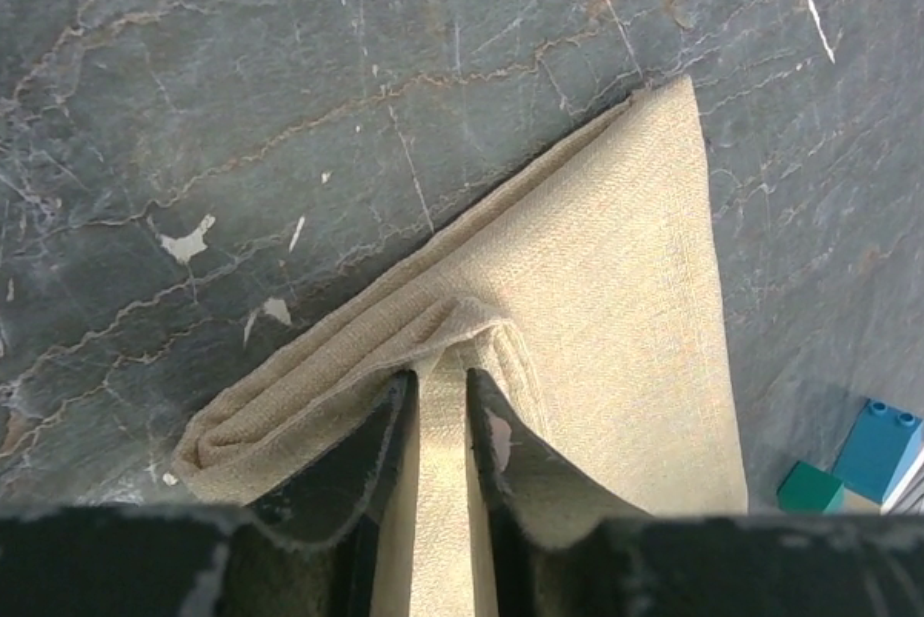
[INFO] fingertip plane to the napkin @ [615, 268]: 0.05m.
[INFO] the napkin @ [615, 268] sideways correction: Right: 0.05m.
